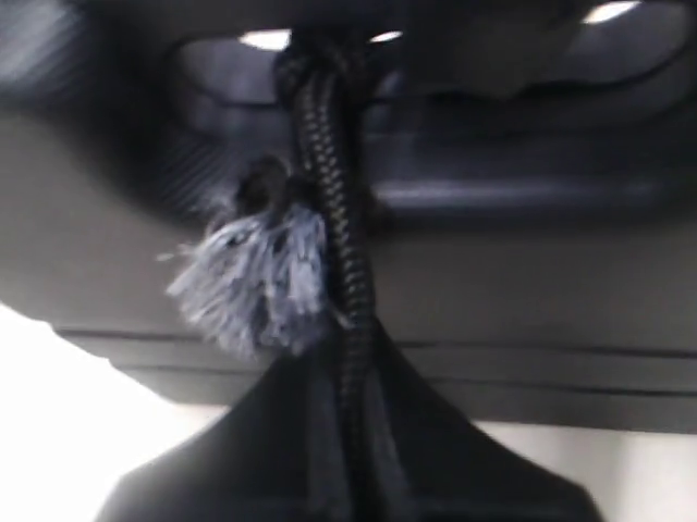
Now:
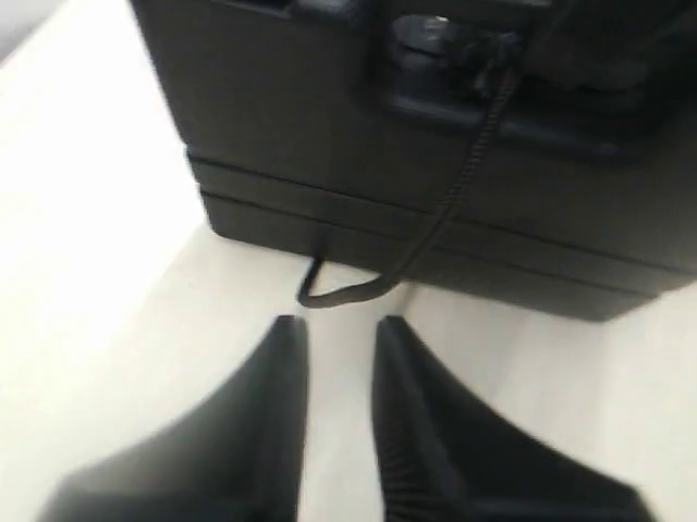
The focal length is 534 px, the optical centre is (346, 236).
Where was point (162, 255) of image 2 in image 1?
[130, 454]
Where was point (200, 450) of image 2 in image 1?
on the gripper
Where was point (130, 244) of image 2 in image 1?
[92, 447]
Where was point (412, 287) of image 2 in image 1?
hidden
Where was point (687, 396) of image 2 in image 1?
out of view
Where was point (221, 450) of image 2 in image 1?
on the gripper
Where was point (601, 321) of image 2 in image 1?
out of view
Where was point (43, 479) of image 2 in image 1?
out of view
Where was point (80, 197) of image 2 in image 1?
[37, 396]
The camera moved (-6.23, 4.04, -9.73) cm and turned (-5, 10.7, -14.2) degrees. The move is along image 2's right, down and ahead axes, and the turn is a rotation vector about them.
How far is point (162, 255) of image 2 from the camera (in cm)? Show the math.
In image 1: (130, 454)
Lens distortion: small
Corrected for the turn = (130, 454) rotated by (5, -10.7, 14.2) degrees = (-35, 346)
Disparity in x = -35 - 162 = -197 px
Pixels from centre = -35 - 346 = -381 px
Depth = (focal length * move right - pixels from centre * move ahead) / disparity = (534 * (-6.23) - (-381) * (-9.73)) / (-197) = (-3326.82 - 3707.13) / (-197) = -7033.95 / (-197) = 35.7 cm
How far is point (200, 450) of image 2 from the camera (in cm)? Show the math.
In image 1: it moves with the camera, so can't triangulate
Depth by eye: about 6.3 cm
